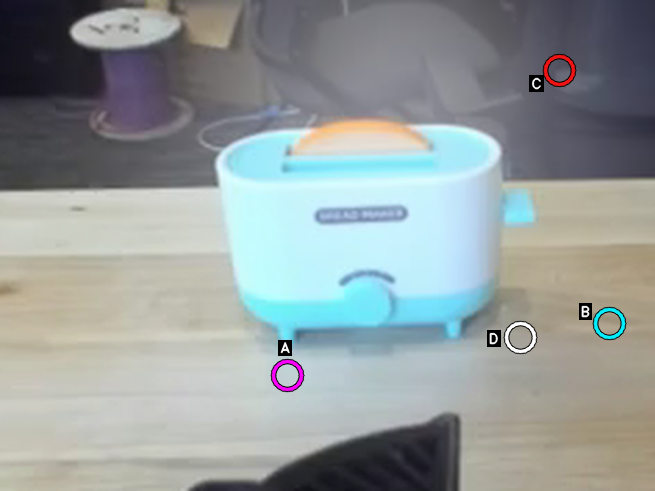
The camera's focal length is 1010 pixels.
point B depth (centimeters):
49.2
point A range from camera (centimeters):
48.4
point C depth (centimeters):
129.8
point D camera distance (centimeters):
48.9
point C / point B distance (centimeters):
86.2
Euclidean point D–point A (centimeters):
11.5
